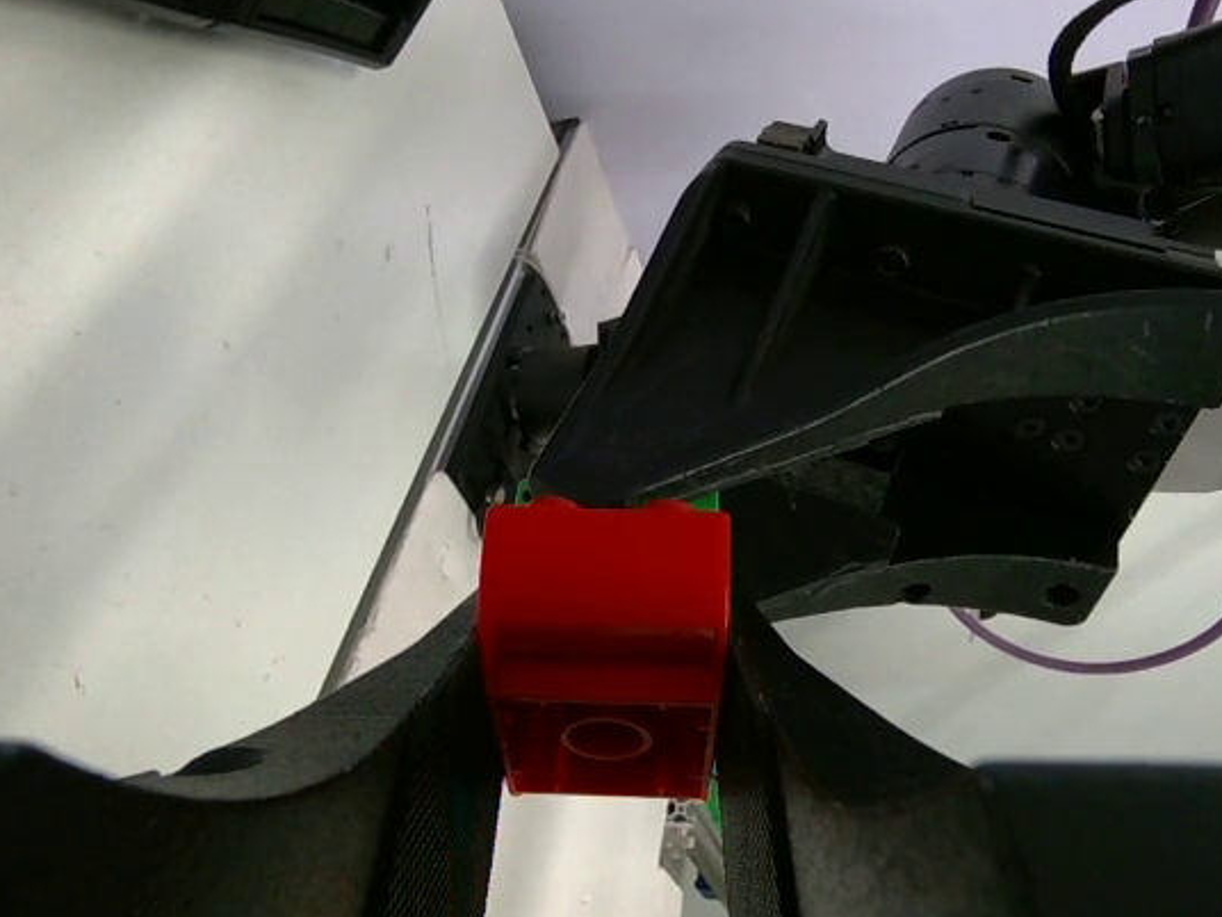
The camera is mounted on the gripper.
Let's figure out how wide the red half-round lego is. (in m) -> It measures about 0.031 m.
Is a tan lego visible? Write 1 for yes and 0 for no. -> 0
